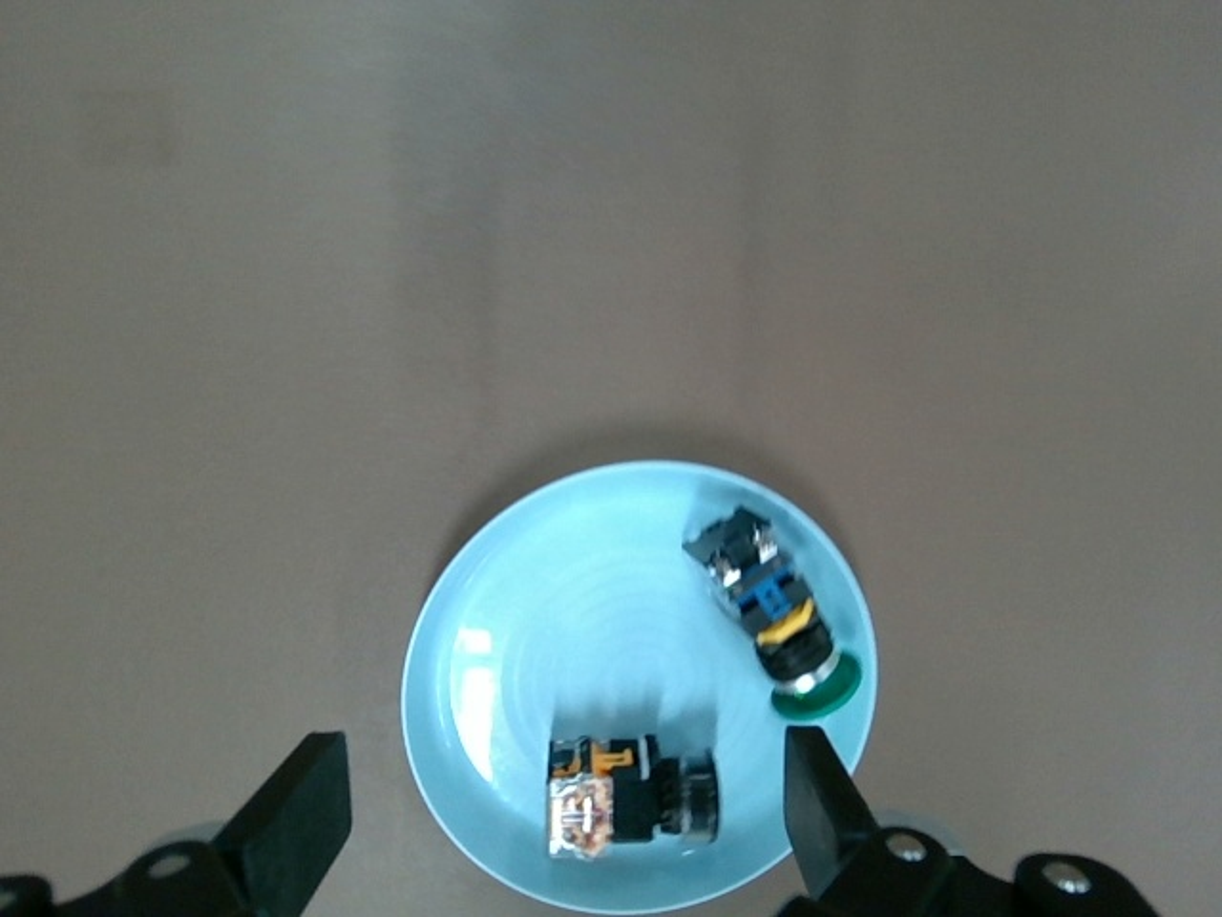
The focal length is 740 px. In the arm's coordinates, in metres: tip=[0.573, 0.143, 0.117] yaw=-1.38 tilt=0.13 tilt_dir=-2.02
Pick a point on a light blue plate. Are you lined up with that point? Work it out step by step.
Light blue plate: pixel (575, 621)
Where the gripper would land: (556, 574)
Gap right in the picture ≈ 0.007 m
Gap up in the picture ≈ -0.021 m
Picture right, in the arm's axes = (cos(yaw), sin(yaw)) = (cos(-1.38), sin(-1.38)) = (0.190, -0.982)
Picture up, in the arm's axes = (-sin(yaw), cos(yaw)) = (0.982, 0.190)
Move = gap right × picture right + gap up × picture up = 0.007 × (0.190, -0.982) + (-0.021) × (0.982, 0.190) = (-0.019, -0.011) m
Target = tip + move = (0.573, 0.143) + (-0.019, -0.011) = (0.554, 0.132) m
Length of the move = √((-0.019)² + (-0.011)²) = 0.022 m
Lined up (within 0.02 m)? 0.022 ≥ 0.02, so no
